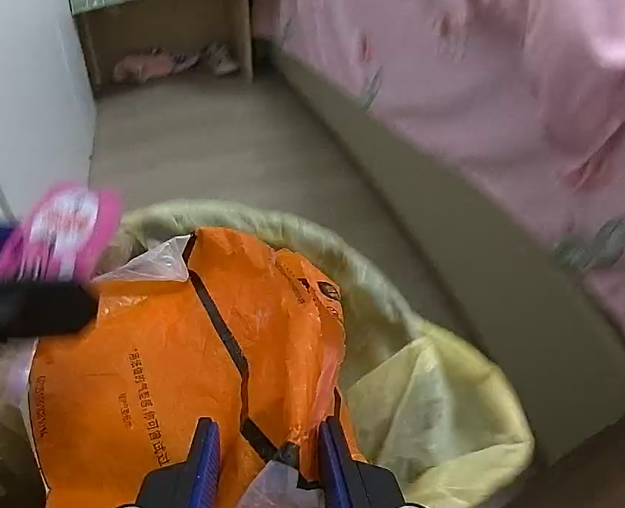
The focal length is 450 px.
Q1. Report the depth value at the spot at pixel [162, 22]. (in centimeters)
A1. approximately 156.1 cm

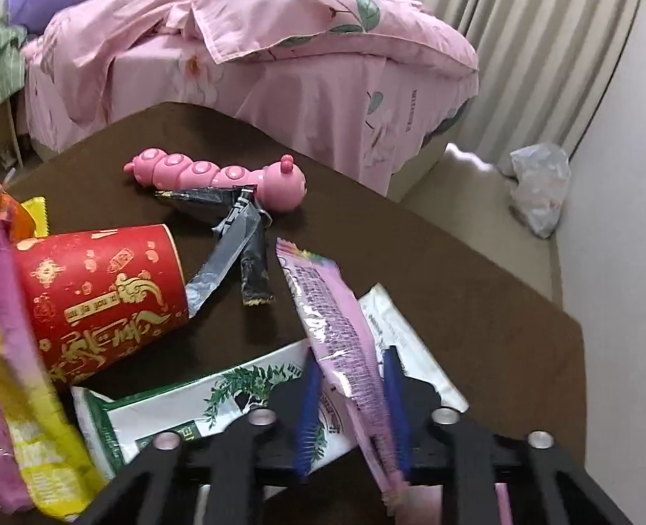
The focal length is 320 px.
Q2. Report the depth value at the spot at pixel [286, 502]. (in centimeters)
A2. approximately 11.0 cm

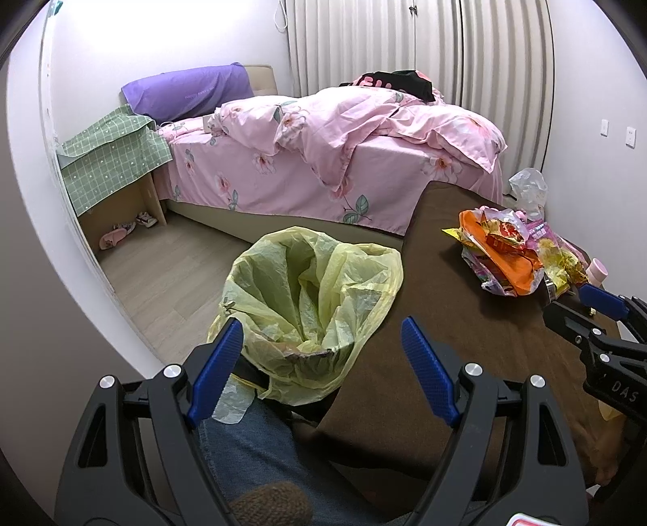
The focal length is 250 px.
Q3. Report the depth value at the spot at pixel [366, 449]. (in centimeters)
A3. approximately 15.2 cm

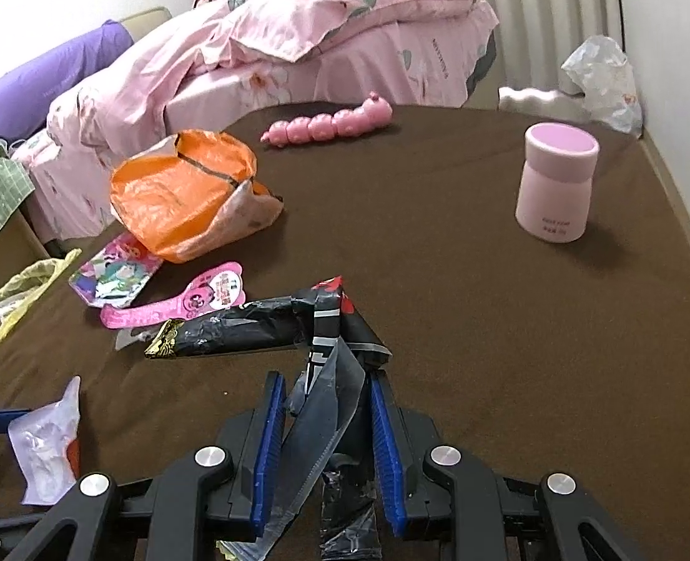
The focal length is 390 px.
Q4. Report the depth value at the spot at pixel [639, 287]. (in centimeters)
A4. approximately 19.1 cm

